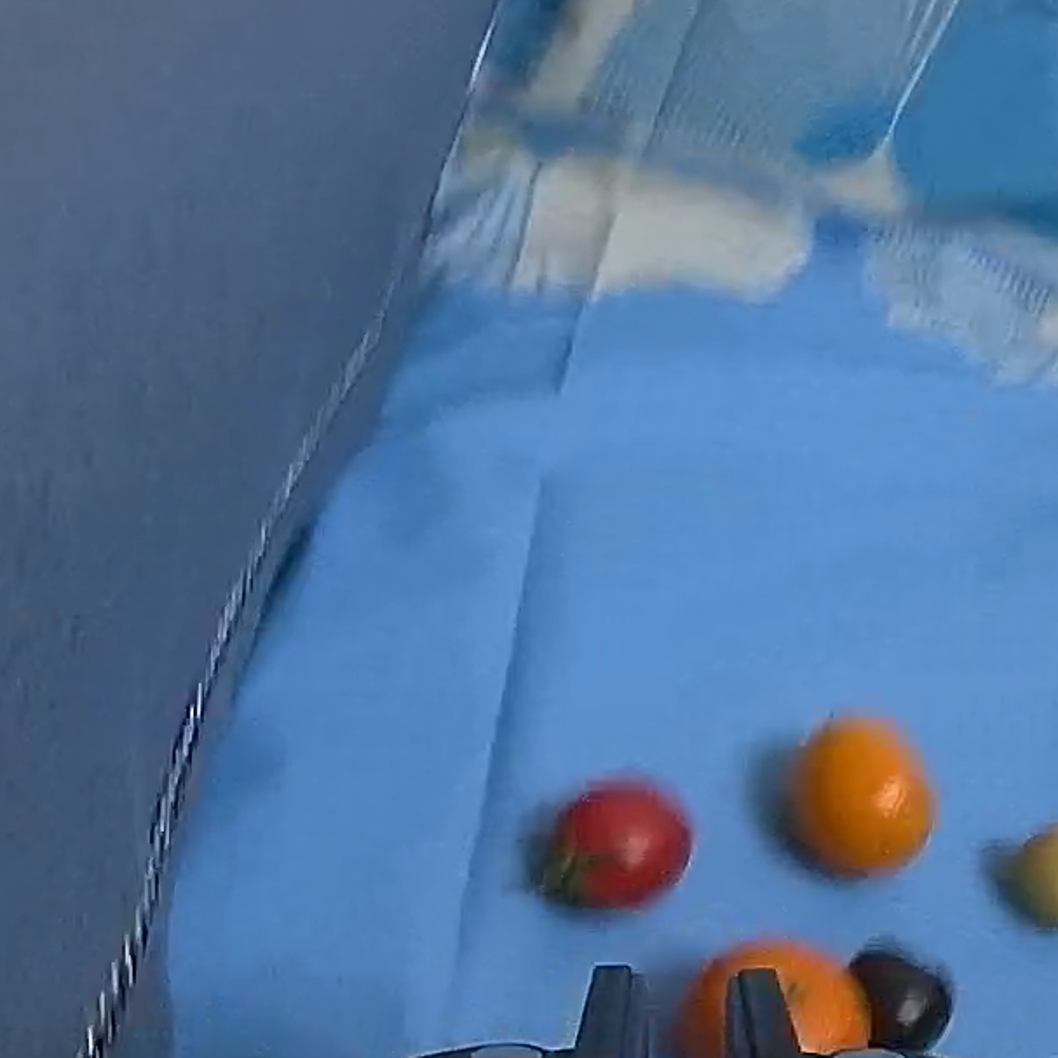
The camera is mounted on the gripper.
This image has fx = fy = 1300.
Input: Is the red tomato at (621, 846) more than 2 cm wide? Reply YES or NO.
Output: YES
Input: To bring the red tomato at (621, 846) to the dark plum, is the motion to the right or to the left in the image?
Output: Right
Input: Toward the blue cloth at (818, 602): must the red tomato at (621, 846) shift left or right in the frame?
Output: Right
Input: can you tell me if the red tomato at (621, 846) is down or up from the blue cloth at (818, 602) in the picture?
Output: Down
